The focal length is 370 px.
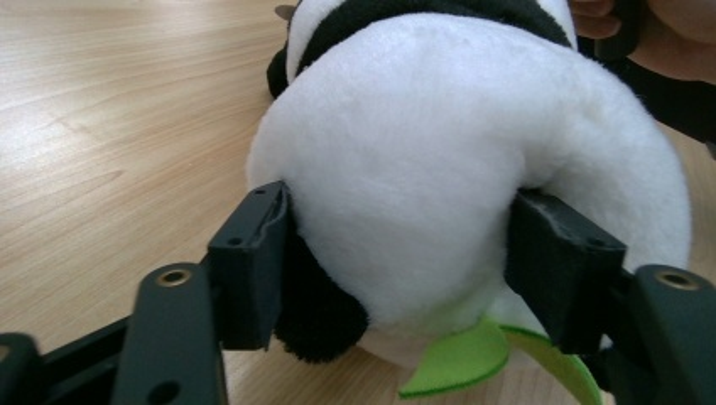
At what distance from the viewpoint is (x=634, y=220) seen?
0.084 metres

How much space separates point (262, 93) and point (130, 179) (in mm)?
110

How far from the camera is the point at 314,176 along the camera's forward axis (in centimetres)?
9.4

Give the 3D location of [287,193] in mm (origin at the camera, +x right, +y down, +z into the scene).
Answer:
(-18, -2, 93)

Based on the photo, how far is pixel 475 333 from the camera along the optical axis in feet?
0.326

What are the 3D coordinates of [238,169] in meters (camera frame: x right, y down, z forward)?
(-0.063, -0.017, 0.193)

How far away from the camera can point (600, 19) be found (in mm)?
218

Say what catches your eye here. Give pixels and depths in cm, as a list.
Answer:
- plush panda [456,169]: 9.1 cm
- green felt leaf [460,363]: 10.5 cm

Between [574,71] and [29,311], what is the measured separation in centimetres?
18.0

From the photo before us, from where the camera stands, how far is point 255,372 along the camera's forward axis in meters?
0.127

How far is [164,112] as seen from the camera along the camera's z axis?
20.8 cm

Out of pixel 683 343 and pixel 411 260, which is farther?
pixel 411 260

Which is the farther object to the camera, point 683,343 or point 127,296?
point 127,296

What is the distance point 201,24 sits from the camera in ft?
0.967

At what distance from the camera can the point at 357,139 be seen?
0.303 ft

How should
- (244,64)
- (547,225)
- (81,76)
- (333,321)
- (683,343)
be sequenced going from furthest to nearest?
(244,64) → (81,76) → (333,321) → (547,225) → (683,343)

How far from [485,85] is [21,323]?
0.158 metres
